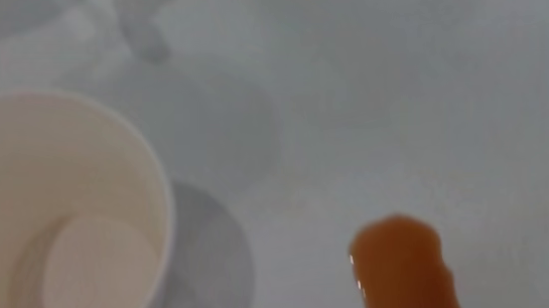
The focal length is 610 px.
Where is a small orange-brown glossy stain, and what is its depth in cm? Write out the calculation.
Pixel: (406, 283)
Endpoints: (363, 299), (449, 271)
Apparent size = √((449 - 363)² + (299 - 271)²) = 90 px
True size ≈ 3.8 cm
Distance from the camera = focal length × true size / apparent size = 610 × 3.8 / 90 = 25.8 cm
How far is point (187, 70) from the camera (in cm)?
27.3
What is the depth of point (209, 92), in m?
0.27
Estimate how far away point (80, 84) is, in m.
0.27
